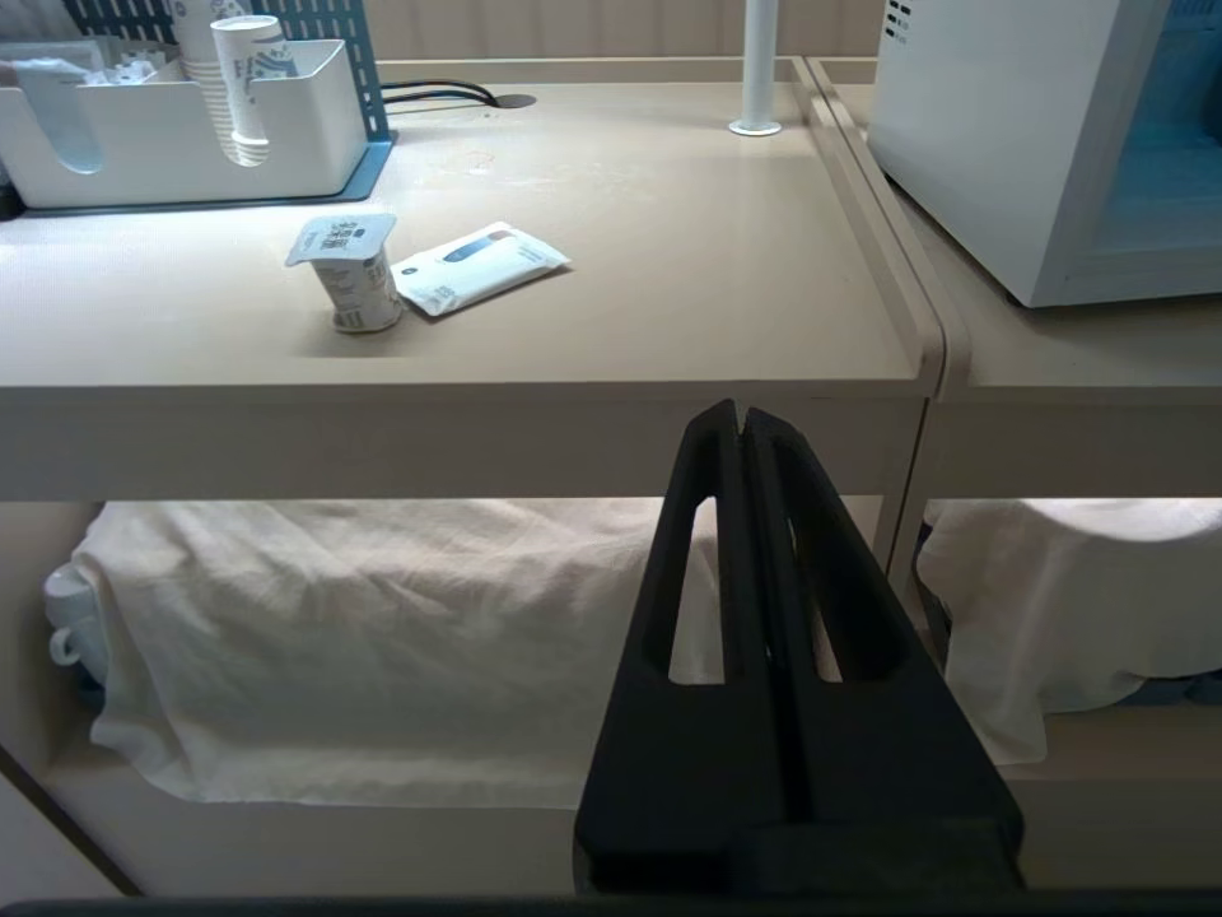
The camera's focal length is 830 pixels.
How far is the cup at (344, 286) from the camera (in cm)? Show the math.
Physical size ≈ 7.7 cm
Endpoints: (338, 215), (348, 333)
Apparent size = sqrt((348 - 338)^2 + (333 - 215)^2) = 118 px
Depth = focal length * physical size / apparent size = 830 * 7.7 / 118 = 54.2 cm
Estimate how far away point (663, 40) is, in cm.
102.7
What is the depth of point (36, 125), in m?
0.686
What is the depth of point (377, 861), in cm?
93.6
